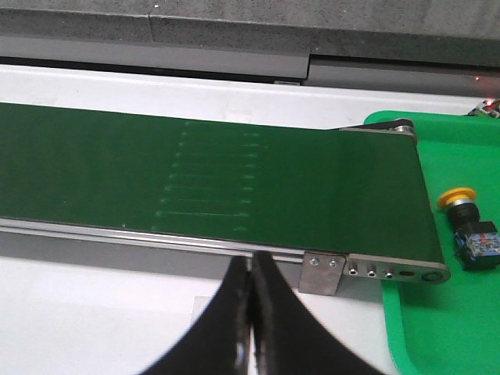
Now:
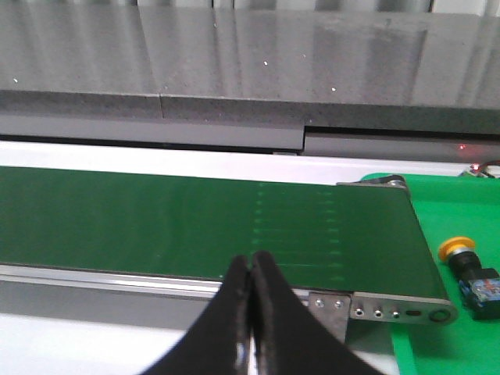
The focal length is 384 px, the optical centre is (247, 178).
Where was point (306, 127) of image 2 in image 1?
[312, 55]
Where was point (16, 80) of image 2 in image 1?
out of view
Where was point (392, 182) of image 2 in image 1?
[400, 128]
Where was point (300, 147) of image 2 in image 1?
[304, 76]
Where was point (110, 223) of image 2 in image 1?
[101, 171]
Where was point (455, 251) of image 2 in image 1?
[456, 203]
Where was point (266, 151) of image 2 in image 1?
[266, 79]
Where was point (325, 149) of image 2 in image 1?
[330, 79]
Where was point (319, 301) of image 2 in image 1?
[313, 259]
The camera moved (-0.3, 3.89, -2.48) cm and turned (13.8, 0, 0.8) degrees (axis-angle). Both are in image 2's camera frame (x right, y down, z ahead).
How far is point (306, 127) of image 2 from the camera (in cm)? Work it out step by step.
Same point in image 1: (312, 55)
Lens distortion: small
Corrected for the turn = (312, 55) rotated by (-13.8, 0, -0.8) degrees = (308, 151)
Parallax in y = 151 - 127 = 24 px
Pixels from centre = 151 - 178 = -27 px
Depth = (focal length · move down - pixels from centre · move ahead) / parallax = (384 · 3.89 - (-27) · (-2.48)) / 24 = (1493.76 - 66.96) / 24 = 1426.8 / 24 = 59.4 cm
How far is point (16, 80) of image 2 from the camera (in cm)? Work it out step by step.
Same point in image 1: out of view, so can't triangulate
Depth by eye ≈ 62.7 cm
